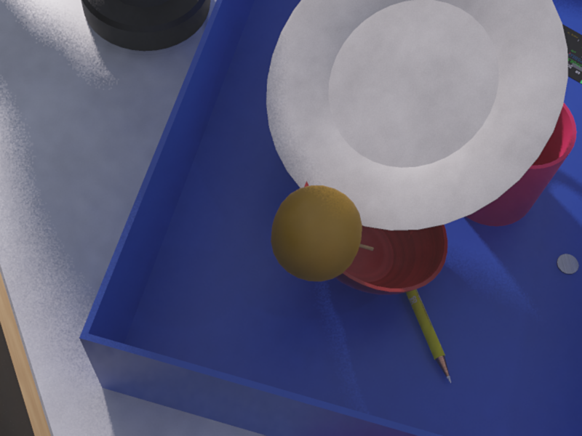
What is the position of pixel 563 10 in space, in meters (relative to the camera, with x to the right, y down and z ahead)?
(0.274, -0.209, 0.866)

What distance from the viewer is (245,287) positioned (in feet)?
2.320

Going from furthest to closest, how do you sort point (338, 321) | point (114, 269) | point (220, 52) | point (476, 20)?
point (220, 52) → point (338, 321) → point (476, 20) → point (114, 269)

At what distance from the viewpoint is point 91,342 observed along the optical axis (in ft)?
1.836

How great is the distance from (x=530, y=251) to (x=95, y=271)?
0.369 meters

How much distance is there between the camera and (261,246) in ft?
2.378

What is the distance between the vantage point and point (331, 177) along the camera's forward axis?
0.671 meters

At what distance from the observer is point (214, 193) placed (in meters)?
0.744

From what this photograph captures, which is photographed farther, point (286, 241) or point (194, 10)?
point (194, 10)

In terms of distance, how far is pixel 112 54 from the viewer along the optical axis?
2.645 ft

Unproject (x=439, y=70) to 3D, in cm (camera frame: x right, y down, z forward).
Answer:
(11.4, -11.3, 65.9)

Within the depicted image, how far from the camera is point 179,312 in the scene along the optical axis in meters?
0.693

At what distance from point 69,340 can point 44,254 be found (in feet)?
0.258

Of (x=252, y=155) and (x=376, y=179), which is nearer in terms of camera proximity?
(x=376, y=179)

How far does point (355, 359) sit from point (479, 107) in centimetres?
21.9

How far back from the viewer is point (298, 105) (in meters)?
0.694

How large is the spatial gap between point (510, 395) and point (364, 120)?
247mm

